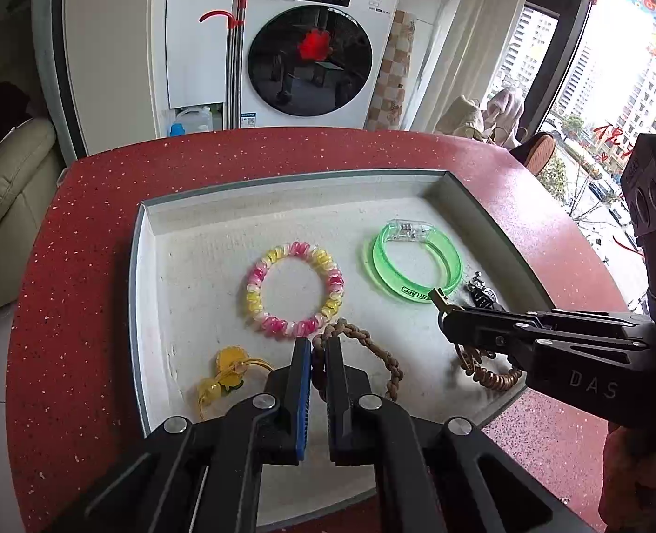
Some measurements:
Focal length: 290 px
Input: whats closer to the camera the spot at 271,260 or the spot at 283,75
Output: spot at 271,260
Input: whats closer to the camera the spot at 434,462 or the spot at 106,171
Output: spot at 434,462
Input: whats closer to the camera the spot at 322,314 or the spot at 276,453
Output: spot at 276,453
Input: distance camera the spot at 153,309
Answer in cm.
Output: 16.0
